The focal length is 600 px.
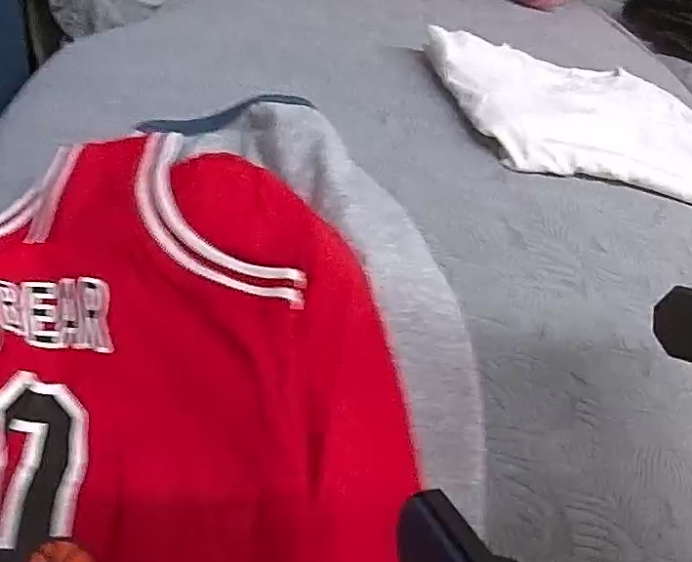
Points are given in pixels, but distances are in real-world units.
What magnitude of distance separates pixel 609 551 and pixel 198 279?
207 mm

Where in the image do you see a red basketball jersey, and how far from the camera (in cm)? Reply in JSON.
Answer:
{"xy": [182, 462], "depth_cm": 19.1}

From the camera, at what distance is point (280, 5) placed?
0.578m

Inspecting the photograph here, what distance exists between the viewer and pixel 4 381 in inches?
8.28

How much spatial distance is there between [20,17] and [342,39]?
29.2 cm

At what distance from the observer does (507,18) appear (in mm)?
684

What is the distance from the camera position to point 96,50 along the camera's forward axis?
1.537 feet

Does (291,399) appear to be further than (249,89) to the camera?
No

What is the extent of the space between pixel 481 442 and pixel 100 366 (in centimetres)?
15.5

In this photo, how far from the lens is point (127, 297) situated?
230mm

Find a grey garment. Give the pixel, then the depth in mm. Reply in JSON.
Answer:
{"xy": [375, 228], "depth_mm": 276}

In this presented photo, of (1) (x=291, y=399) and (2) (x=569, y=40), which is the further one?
(2) (x=569, y=40)

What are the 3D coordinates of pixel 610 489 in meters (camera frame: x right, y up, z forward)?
(0.124, -0.086, 0.239)

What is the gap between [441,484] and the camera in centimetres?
21.6

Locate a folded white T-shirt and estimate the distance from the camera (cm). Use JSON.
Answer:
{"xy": [580, 126], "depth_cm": 43.3}

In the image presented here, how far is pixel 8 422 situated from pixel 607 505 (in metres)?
0.253

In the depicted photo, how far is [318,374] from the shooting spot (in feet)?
0.660

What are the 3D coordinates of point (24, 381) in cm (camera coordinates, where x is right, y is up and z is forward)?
(-12.6, -4.0, 21.1)

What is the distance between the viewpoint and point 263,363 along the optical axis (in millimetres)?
201

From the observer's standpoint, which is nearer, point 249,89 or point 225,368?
point 225,368
